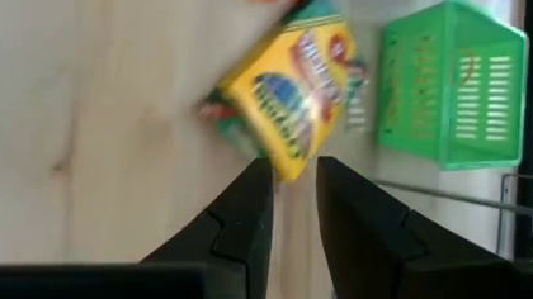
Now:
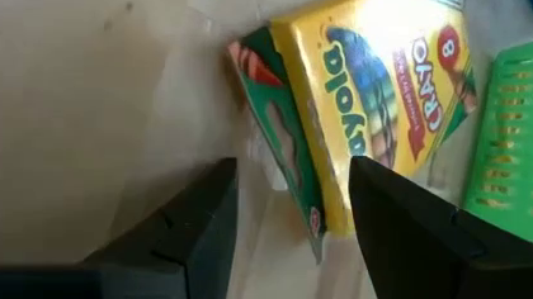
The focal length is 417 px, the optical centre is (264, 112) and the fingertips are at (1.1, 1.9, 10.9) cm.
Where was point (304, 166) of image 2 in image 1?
[258, 150]
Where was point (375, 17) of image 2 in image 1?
[280, 56]
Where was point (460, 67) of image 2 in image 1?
[349, 57]
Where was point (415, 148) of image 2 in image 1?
[326, 118]
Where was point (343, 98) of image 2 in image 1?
[271, 110]
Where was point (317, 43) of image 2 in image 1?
[249, 88]
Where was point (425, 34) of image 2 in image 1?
[318, 49]
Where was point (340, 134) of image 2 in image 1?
[274, 130]
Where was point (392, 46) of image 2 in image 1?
[296, 67]
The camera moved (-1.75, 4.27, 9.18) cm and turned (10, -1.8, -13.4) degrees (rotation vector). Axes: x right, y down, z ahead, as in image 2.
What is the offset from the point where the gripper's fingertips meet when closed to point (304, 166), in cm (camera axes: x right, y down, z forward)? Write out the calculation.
Match in image 1: (258, 150)
Lens distortion: small
With the camera's turn undone = (258, 150) rotated by (-10, 1.8, 13.4) degrees = (253, 224)
Parallax in y = 224 − 166 = 58 px
Pixels from centre = 224 − 112 = 112 px
Depth = (focal length × move down − pixels from centre × move ahead) / parallax = (417 × 4.27 − 112 × 9.18) / 58 = (1780.59 − 1028.16) / 58 = 752.43 / 58 = 13.0 cm
Right of the camera = (x − centre x) × depth / focal length = (304 − 264) × 13.0 / 417 = 1.2 cm
Down from the camera = (y − centre y) × depth / focal length = (166 − 112) × 13.0 / 417 = 1.7 cm
From the fingertips = (right, down, depth) − fingertips = (1.2, 1.7, 13.0) − (1.1, 1.9, 10.9) = (0.1, -0.2, 2.1) cm
Would closing now pinch that exact spot? no
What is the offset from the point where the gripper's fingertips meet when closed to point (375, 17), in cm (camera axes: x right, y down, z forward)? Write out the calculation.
Match in image 1: (280, 56)
Lens distortion: small
With the camera's turn undone = (280, 56) rotated by (-10, 1.8, 13.4) degrees = (297, 135)
Parallax in y = 135 − 17 = 118 px
Pixels from centre = 135 − 112 = 23 px
Depth = (focal length × move down − pixels from centre × move ahead) / parallax = (417 × 4.27 − 23 × 9.18) / 118 = (1780.59 − 211.14) / 118 = 1569.45 / 118 = 13.3 cm
Right of the camera = (x − centre x) × depth / focal length = (375 − 264) × 13.3 / 417 = 3.5 cm
Down from the camera = (y − centre y) × depth / focal length = (17 − 112) × 13.3 / 417 = -3.0 cm
From the fingertips = (right, down, depth) − fingertips = (3.5, -3.0, 13.3) − (1.1, 1.9, 10.9) = (2.4, -4.9, 2.4) cm
Would closing now pinch that exact spot? no
